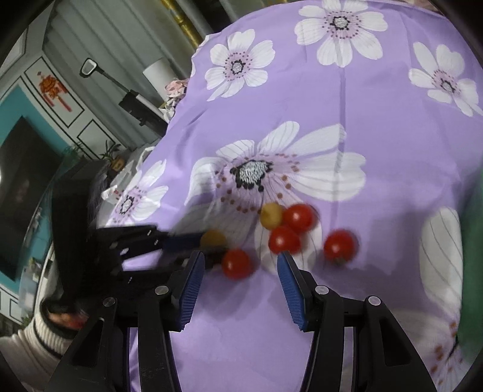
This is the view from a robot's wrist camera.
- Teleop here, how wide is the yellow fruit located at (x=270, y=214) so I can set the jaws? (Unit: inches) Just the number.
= 0.9
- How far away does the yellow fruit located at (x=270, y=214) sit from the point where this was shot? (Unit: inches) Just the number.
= 6.9
